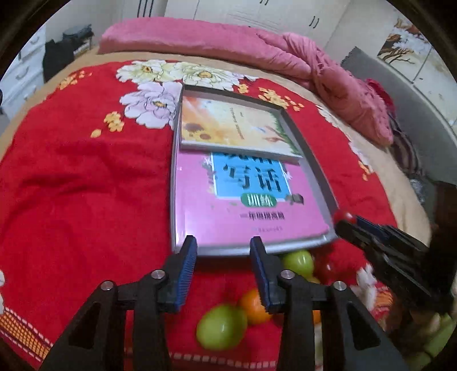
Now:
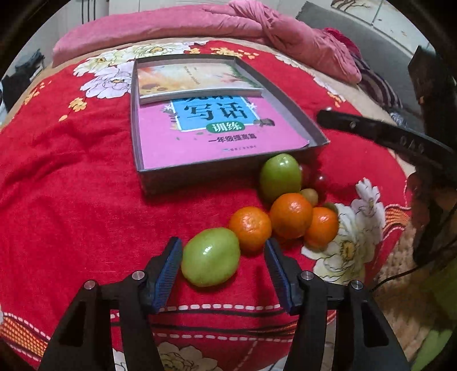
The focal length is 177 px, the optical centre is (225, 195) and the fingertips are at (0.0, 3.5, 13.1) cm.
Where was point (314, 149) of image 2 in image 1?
[331, 241]
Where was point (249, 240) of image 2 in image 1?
[255, 316]
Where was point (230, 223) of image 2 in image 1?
[241, 300]
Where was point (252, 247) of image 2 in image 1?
[256, 321]
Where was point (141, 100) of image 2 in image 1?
[182, 145]
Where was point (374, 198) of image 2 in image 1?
[369, 283]
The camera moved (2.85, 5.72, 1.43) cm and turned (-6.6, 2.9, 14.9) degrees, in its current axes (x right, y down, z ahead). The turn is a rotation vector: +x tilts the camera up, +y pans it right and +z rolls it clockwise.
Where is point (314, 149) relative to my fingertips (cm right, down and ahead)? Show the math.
In image 1: (331, 241)
Lens distortion: too large to triangulate
Depth by eye ≈ 18.8 cm
Right of the camera ≈ 10.8 cm
Down from the camera ≈ -5.5 cm
Offset = (right, down, depth) − fingertips = (10.8, -5.5, 18.8) − (0.0, 3.5, 13.1) = (10.8, -9.0, 5.7) cm
Is that point where the fingertips would close? no
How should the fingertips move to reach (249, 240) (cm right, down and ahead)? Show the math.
In image 1: (255, 316)
Lens distortion: too large to triangulate
Depth by eye ≈ 13.7 cm
Right of the camera ≈ 2.0 cm
Down from the camera ≈ 3.6 cm
Offset = (right, down, depth) − fingertips = (2.0, 3.6, 13.7) − (0.0, 3.5, 13.1) = (2.0, 0.1, 0.6) cm
Is that point where the fingertips would close? maybe
